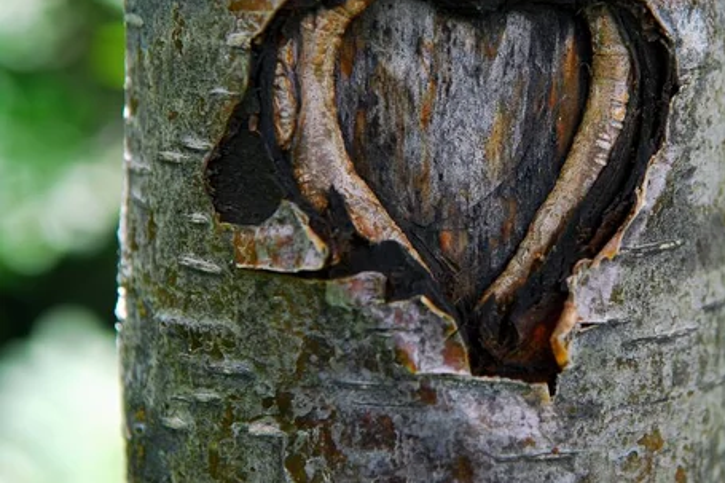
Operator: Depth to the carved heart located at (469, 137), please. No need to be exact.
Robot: 408 mm.
